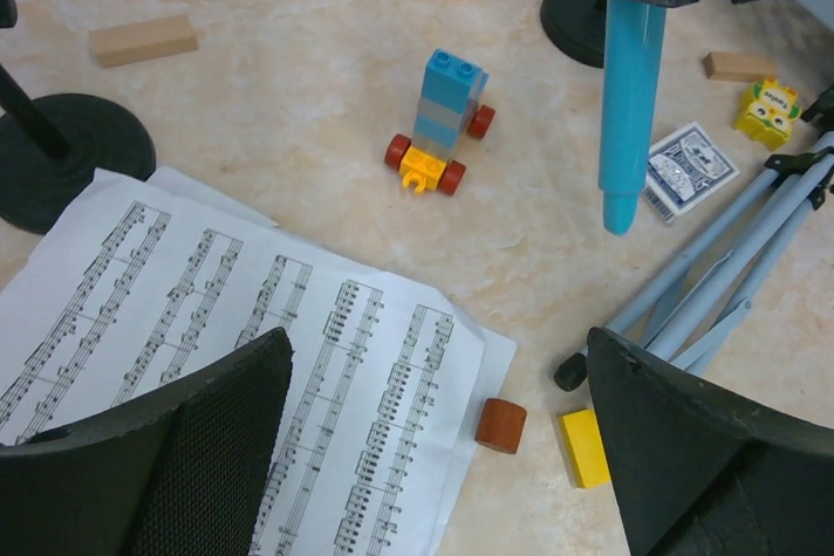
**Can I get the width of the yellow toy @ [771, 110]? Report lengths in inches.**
About 2.0 inches, judging by the image.

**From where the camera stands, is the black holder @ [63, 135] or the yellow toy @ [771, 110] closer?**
The black holder, by the look of it.

